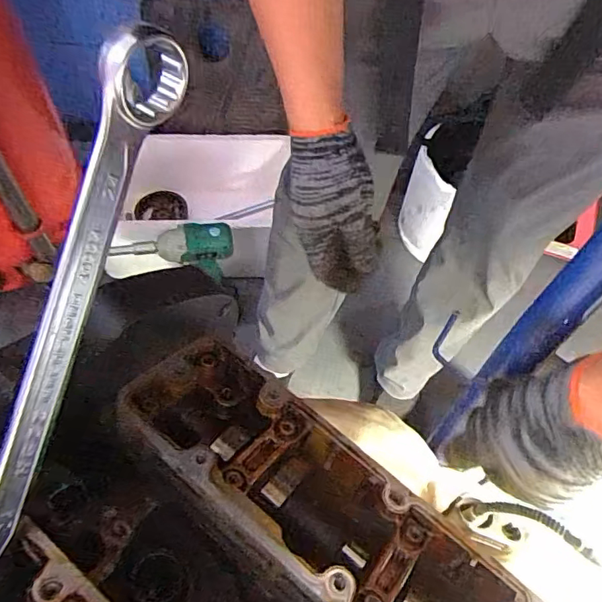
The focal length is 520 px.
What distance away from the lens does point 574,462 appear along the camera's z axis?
0.924ft

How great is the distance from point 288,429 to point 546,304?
0.18m

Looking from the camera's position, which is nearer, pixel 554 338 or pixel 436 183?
pixel 554 338

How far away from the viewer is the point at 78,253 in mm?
204

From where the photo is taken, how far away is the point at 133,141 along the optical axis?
0.21 meters

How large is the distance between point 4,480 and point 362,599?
0.563ft

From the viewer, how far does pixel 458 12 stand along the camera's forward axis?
431mm

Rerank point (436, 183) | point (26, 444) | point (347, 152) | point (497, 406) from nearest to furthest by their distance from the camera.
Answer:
point (26, 444), point (497, 406), point (347, 152), point (436, 183)

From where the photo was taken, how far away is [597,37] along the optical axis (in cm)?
40.3

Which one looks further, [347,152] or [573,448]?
[347,152]

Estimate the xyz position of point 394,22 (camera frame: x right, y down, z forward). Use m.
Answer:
(0.079, -0.233, 0.448)

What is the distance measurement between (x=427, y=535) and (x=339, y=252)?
256mm

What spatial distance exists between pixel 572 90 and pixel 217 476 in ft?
1.36

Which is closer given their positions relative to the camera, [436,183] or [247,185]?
[436,183]

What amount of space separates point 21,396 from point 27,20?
84.7 centimetres

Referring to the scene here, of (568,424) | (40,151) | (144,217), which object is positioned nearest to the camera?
(568,424)

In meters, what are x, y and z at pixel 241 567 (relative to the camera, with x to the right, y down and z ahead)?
(-0.032, 0.146, 0.275)

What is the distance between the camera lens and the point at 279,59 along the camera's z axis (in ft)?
1.41

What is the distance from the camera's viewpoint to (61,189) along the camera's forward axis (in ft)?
3.23

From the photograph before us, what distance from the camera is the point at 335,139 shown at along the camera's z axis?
17.00 inches

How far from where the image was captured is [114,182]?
0.686 ft

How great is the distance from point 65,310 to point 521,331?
0.906ft

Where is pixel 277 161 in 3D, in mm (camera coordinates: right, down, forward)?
(-57, -336, 1281)
